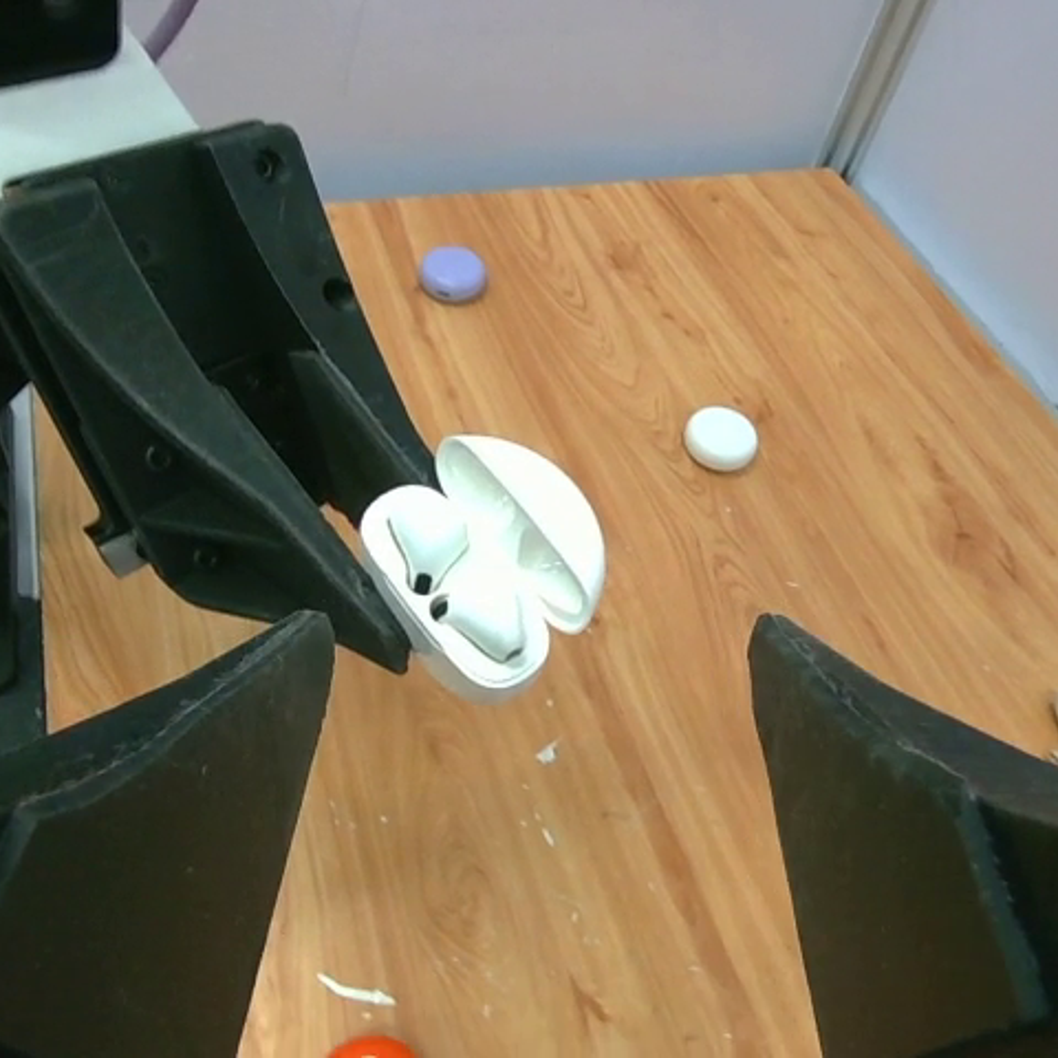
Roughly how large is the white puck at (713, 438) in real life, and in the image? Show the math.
True size ≈ 4.9 cm
Opposite edges: (684, 438), (757, 438)
Apparent size = 757 - 684 = 73 px
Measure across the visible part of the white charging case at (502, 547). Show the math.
True size ≈ 4.4 cm
Opposite edges: (408, 630), (575, 485)
Apparent size = sqrt((575 - 408)^2 + (630 - 485)^2) = 221 px
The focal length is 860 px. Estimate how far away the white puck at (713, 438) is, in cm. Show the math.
Distance = focal length * true size / apparent size = 860 * 4.9 / 73 = 57.7 cm
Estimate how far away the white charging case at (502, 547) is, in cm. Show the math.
Distance = focal length * true size / apparent size = 860 * 4.4 / 221 = 17.1 cm
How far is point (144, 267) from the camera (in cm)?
19.6
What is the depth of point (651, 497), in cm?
55.3
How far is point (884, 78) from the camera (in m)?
0.794
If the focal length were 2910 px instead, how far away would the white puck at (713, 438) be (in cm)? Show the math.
Distance = focal length * true size / apparent size = 2910 * 4.9 / 73 = 195.3 cm
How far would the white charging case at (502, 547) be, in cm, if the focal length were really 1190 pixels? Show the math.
Distance = focal length * true size / apparent size = 1190 * 4.4 / 221 = 23.7 cm
